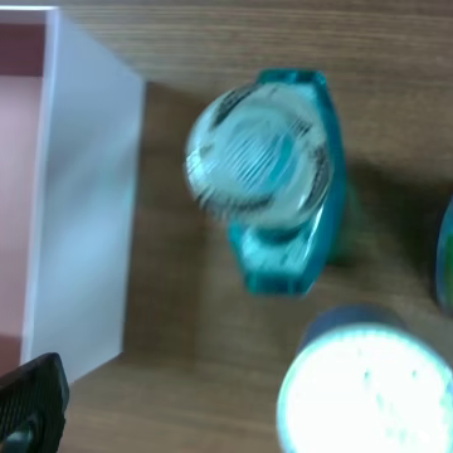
Input: What is the distance between the camera and the box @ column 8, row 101?
Options: 64.0 cm | 29.2 cm
Output: 29.2 cm
Input: Could you work out how far sideways the hand has to go to line up with the box?
Options: right: 19.1 cm | left: 19.1 cm
Output: left: 19.1 cm
